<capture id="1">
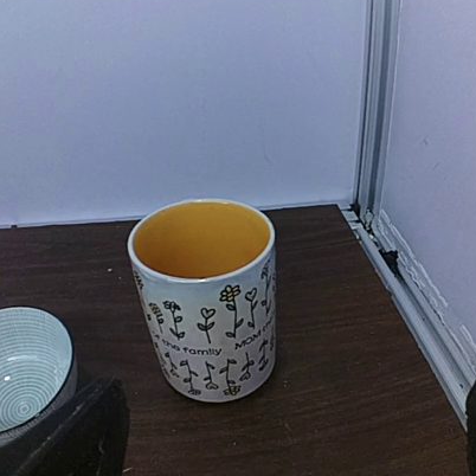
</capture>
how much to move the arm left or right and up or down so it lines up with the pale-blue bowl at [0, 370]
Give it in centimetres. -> 21.6 centimetres to the left, 12.6 centimetres down
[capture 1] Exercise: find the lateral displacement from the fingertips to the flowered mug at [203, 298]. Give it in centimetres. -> 4.6 centimetres to the left
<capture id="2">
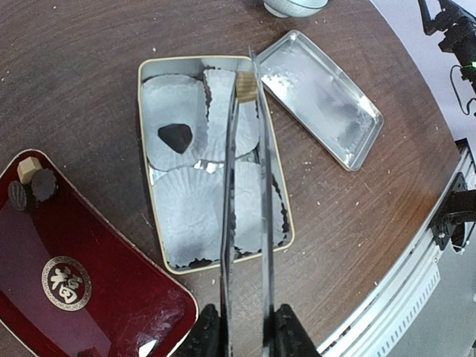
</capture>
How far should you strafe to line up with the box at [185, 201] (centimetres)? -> 5.8 centimetres to the left
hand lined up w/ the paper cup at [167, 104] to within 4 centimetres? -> no
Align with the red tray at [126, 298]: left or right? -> left
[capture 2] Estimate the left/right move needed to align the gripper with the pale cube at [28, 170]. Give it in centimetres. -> 20.3 centimetres to the left
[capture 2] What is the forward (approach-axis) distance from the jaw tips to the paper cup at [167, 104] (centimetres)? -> ~19.1 centimetres
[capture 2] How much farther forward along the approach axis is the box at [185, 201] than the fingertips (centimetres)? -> ~14.5 centimetres
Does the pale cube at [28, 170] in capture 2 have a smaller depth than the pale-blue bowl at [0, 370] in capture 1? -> yes
